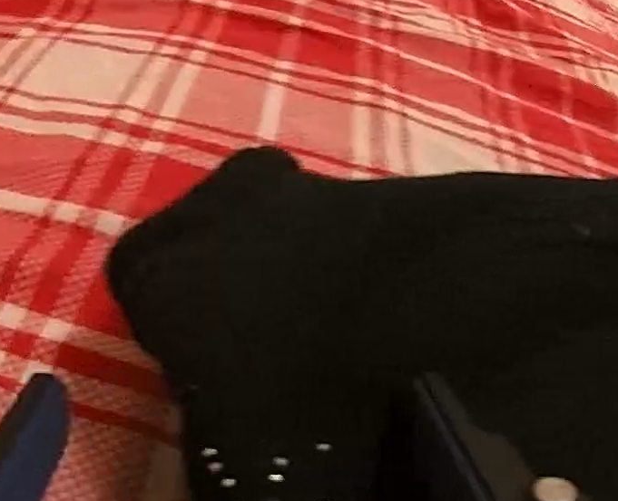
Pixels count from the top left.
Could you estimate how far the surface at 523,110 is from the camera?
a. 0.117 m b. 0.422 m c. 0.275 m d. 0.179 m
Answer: c
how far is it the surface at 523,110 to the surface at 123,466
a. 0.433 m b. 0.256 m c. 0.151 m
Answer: b
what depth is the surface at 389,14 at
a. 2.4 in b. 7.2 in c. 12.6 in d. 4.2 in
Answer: c
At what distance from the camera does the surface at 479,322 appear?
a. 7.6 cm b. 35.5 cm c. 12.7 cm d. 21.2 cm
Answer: c
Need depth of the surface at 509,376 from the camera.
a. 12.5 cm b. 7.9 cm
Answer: a
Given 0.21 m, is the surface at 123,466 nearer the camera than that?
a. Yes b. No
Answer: a
